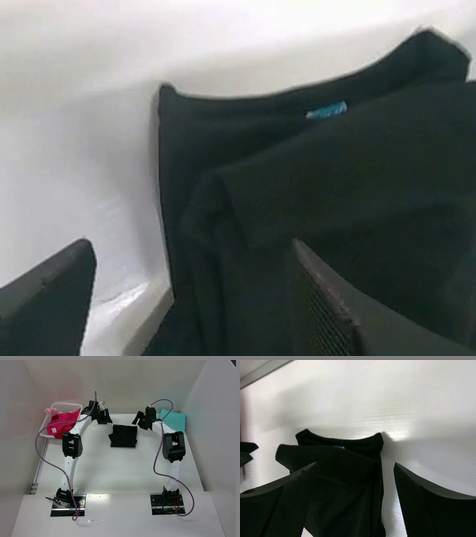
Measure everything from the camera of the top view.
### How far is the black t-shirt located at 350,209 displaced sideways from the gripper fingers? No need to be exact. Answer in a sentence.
Relative to the jaws, the side-to-side position of the black t-shirt located at 350,209 is 6 cm to the right.

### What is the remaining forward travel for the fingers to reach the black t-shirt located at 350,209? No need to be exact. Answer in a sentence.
The fingertips would draw level with the black t-shirt located at 350,209 after a forward move of 5 cm.

